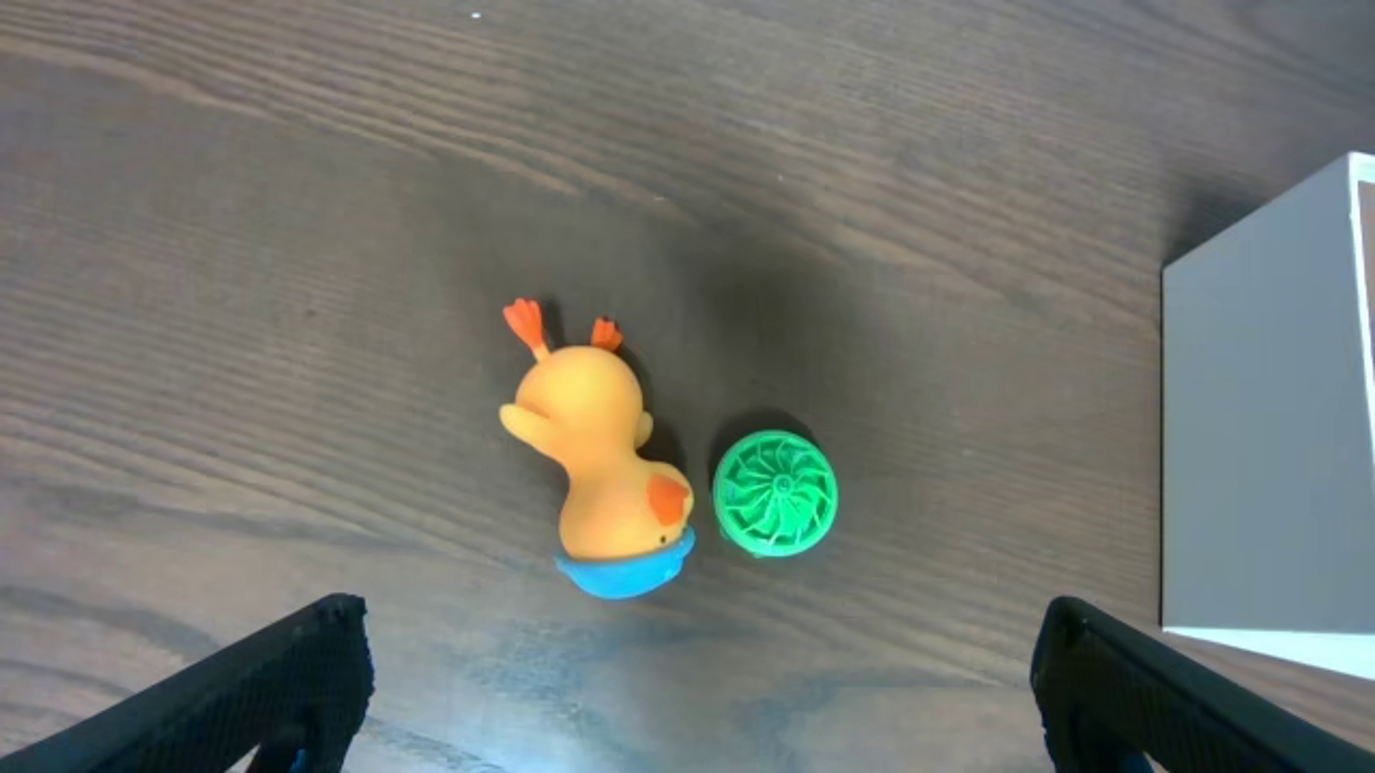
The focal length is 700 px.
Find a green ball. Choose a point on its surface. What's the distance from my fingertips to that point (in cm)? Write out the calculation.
Where the fingertips would meet: pixel (685, 634), depth ≈ 9.5 cm
Green ball: pixel (776, 490), depth ≈ 28.1 cm
Forward = object depth - fingertip depth = 28.1 - 9.5 = 18.6 cm
Right of the fingertips ≈ 3.5 cm
Down from the fingertips ≈ 0.7 cm
Straight-line distance = √(forward² + right² + down²) = √(18.6² + 3.5² + 0.7²) = 18.9 cm
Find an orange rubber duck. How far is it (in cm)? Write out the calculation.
Pixel: (574, 415)
Opposite edges: (534, 302), (650, 589)
Span in the image = √((650 - 534)² + (589 - 302)²) = 310 px
True span ≈ 12.4 cm
Depth = focal length · true span / span in the image = 700 · 12.4 / 310 = 28.0 cm
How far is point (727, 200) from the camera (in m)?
0.355
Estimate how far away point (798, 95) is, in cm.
37.9
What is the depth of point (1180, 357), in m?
0.337
